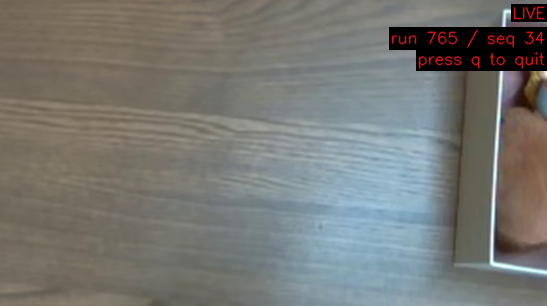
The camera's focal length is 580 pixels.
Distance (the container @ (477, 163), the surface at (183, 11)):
0.293 m
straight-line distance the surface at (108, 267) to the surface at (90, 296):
0.027 m
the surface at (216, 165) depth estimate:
0.510 m
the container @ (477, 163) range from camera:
0.456 m
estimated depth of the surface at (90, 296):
0.492 m
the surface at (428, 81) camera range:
0.520 m
